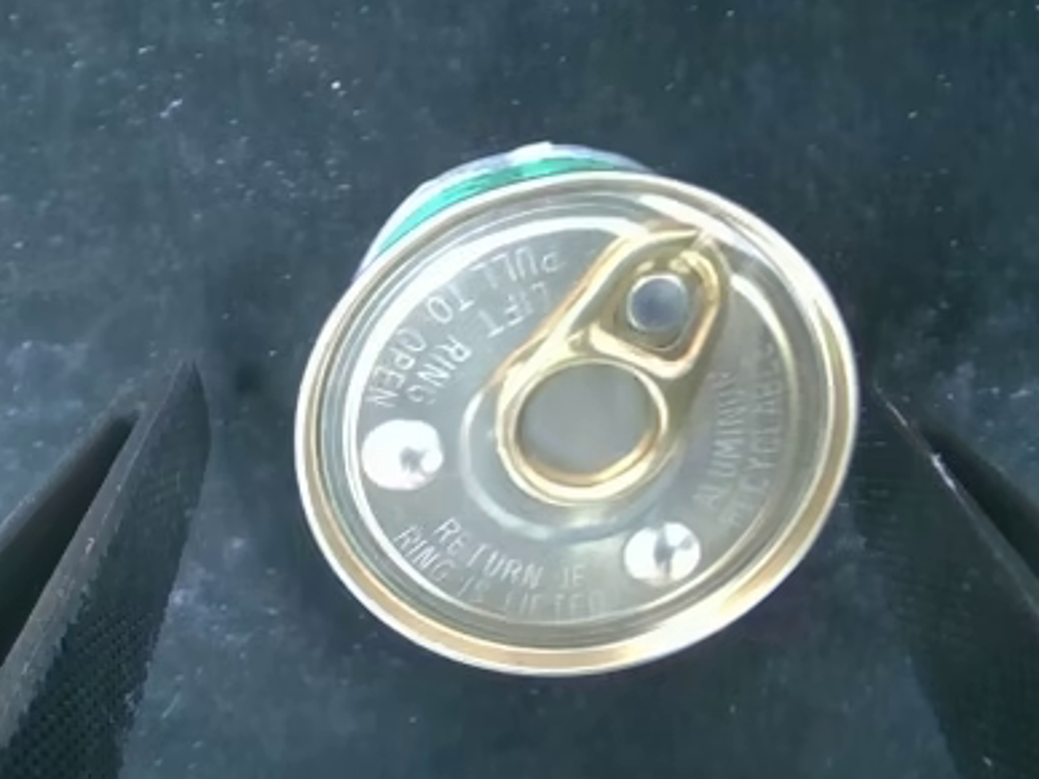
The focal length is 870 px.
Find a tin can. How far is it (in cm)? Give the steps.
Location: (579, 400)
Endpoints: (456, 660), (693, 186)
Span in pixels = sqrt((693 - 456)**2 + (660 - 186)**2) = 530 px
True span ~ 6.4 cm
Depth = focal length * true span / span in pixels = 870 * 6.4 / 530 = 10.5 cm
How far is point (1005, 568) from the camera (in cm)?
8.9
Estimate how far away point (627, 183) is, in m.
0.09
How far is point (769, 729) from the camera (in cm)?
16.7
